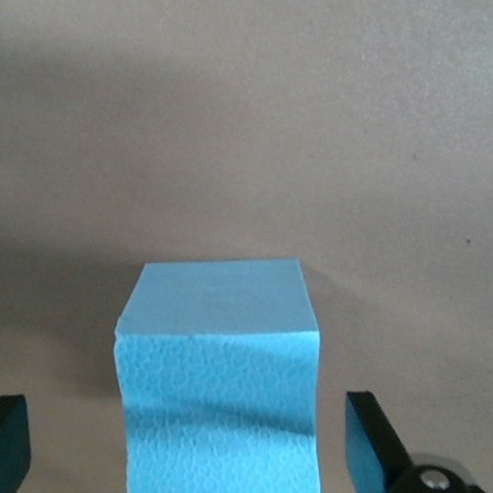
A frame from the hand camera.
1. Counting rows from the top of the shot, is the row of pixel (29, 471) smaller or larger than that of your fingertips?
The row number is larger for pixel (29, 471).
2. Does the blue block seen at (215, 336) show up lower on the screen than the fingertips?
No.
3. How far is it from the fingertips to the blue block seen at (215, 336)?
Around 39 mm to the blue block seen at (215, 336).
